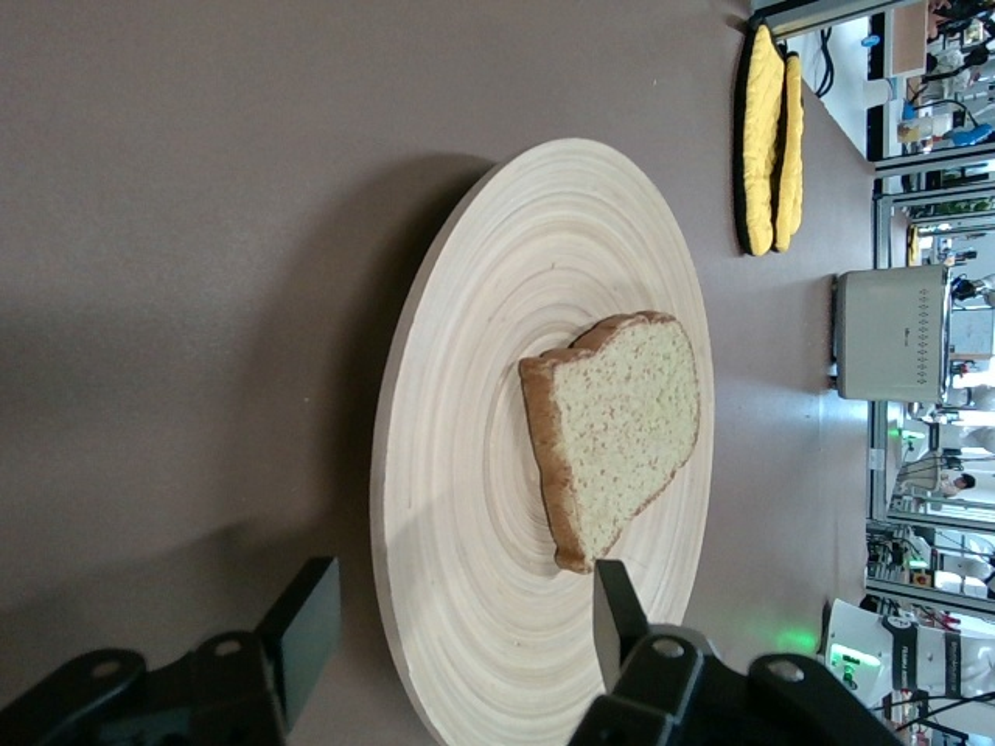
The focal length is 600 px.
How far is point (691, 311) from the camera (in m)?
0.393
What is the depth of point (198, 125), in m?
0.178
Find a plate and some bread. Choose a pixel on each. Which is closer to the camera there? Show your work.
Plate: pixel (468, 515), depth: about 25.7 cm
Bread: pixel (622, 428), depth: about 33.3 cm
Compare the depths: 25.7 < 33.3
Answer: plate
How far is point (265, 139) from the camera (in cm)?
19.5
